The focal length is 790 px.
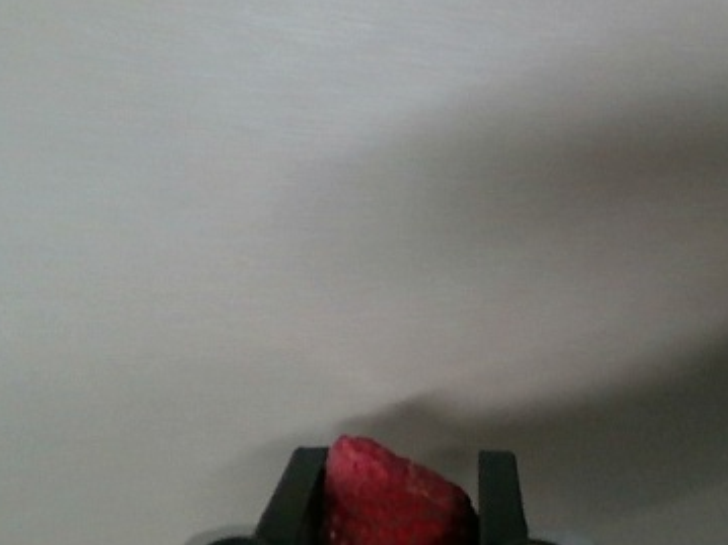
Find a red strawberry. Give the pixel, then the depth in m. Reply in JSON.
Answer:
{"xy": [396, 531], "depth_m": 0.140}

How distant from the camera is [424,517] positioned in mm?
141

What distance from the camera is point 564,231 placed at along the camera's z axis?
156mm

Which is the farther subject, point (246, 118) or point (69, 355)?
point (69, 355)

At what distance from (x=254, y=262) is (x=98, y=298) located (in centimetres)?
3.8

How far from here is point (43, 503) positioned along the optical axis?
0.201 meters

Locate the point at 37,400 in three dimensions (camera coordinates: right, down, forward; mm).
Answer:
(-75, 29, 194)

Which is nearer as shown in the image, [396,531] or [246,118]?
[396,531]

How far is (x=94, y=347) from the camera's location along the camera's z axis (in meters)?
0.188

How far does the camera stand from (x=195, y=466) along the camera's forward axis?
0.189 metres

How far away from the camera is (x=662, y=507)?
165mm

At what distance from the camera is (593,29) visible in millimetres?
145

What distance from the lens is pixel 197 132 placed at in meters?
0.169

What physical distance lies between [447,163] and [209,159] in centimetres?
5.1

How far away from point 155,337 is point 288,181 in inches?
1.90

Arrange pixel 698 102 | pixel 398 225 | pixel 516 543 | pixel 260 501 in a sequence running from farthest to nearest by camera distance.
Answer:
pixel 260 501 > pixel 398 225 > pixel 698 102 > pixel 516 543

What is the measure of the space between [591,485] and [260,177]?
0.315 ft

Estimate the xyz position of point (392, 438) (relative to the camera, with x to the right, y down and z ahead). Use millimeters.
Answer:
(7, 36, 176)
